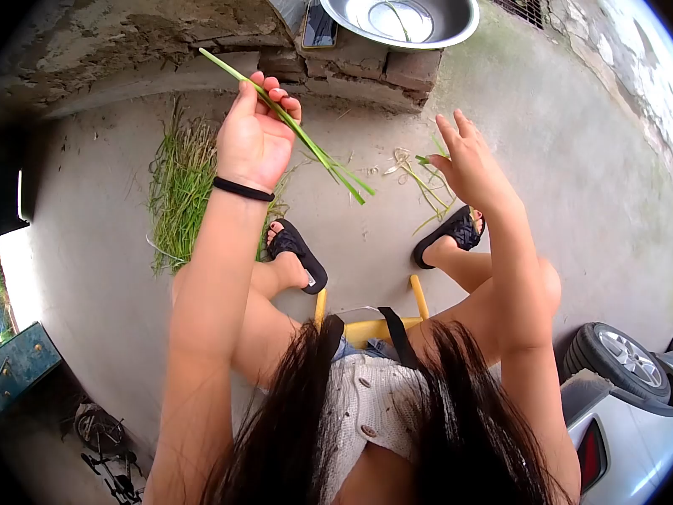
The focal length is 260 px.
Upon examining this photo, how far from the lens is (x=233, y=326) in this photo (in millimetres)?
253

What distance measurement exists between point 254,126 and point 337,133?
0.552 metres

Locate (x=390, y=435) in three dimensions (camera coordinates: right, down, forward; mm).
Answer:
(52, 179, 201)

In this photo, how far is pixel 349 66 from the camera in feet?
1.534

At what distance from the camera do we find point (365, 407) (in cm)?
24.5

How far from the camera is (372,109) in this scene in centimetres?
65.6

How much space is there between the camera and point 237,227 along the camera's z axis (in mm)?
215

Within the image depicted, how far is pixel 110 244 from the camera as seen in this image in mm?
927

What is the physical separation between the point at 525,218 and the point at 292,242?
0.593 meters

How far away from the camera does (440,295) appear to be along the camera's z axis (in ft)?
2.514

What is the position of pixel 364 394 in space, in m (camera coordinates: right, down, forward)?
(0.032, 0.164, 0.264)

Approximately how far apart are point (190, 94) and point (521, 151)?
3.822ft

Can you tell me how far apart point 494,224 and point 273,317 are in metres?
0.342

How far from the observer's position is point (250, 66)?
1.513 feet

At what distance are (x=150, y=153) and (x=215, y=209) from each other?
92.7cm

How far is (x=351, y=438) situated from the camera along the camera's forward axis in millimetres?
197

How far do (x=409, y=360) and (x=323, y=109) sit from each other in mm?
684

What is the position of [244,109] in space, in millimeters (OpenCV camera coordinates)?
(-83, -129, 196)
